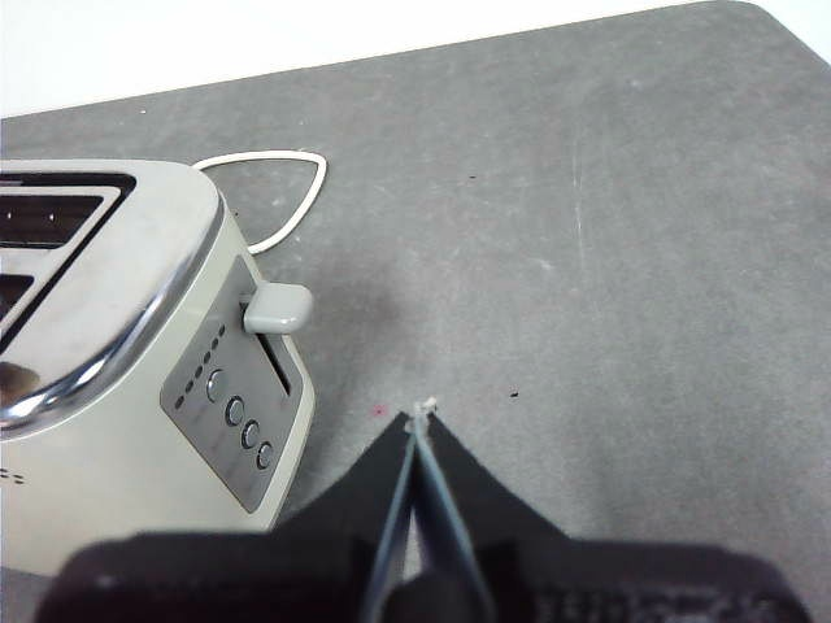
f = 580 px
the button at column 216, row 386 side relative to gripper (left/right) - left
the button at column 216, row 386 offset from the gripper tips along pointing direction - 11.2 cm
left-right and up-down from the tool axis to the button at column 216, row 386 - left by 9.1 cm, then down by 5.1 cm
